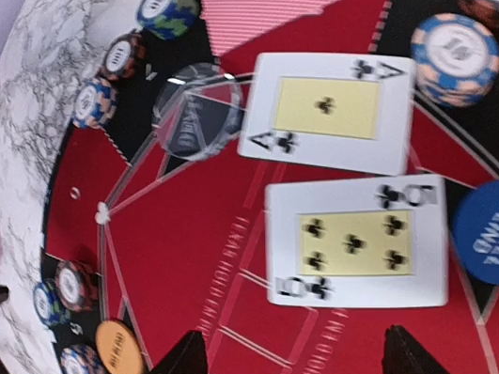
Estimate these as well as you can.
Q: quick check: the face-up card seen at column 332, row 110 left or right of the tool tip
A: right
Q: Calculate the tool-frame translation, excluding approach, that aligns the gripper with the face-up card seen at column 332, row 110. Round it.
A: right by 0.02 m, up by 0.05 m
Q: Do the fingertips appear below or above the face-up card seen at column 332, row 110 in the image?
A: below
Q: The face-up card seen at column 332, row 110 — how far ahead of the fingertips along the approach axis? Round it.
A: 0.10 m
